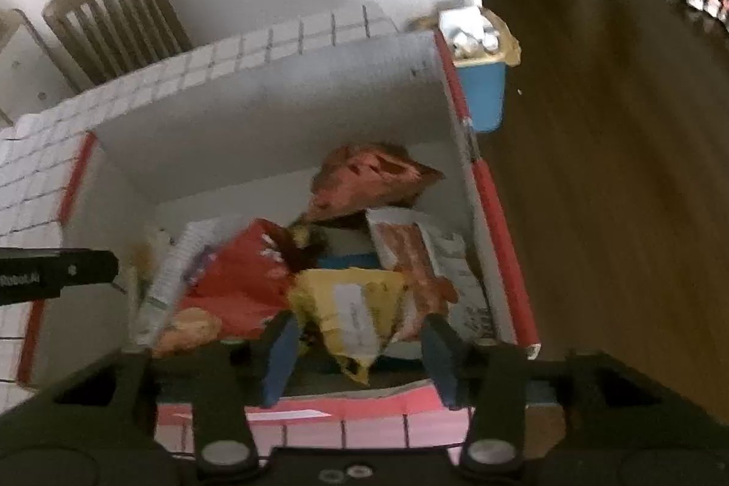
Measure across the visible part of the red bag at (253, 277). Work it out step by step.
Actual size ~ 5.8 cm
Endpoints: (220, 322), (287, 232)
Size in pixels = sqrt((287 - 220)**2 + (322 - 232)**2) = 112 px
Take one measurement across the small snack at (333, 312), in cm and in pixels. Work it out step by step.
Actual size ~ 5.4 cm
Endpoints: (289, 298), (391, 332)
Size in pixels = sqrt((391 - 289)**2 + (332 - 298)**2) = 108 px
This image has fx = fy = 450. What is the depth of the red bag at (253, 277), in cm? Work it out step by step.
Distance = focal length * actual size / size in pixels = 450 * 5.8 / 112 = 23.3 cm
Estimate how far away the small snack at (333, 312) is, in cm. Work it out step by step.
Distance = focal length * actual size / size in pixels = 450 * 5.4 / 108 = 22.5 cm
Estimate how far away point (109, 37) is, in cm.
109.1
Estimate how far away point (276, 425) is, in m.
0.264
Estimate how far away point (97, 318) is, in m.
0.281
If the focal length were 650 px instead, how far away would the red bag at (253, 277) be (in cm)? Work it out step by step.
Distance = focal length * actual size / size in pixels = 650 * 5.8 / 112 = 33.7 cm
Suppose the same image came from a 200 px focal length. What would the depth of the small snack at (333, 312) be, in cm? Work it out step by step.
Distance = focal length * actual size / size in pixels = 200 * 5.4 / 108 = 10.0 cm
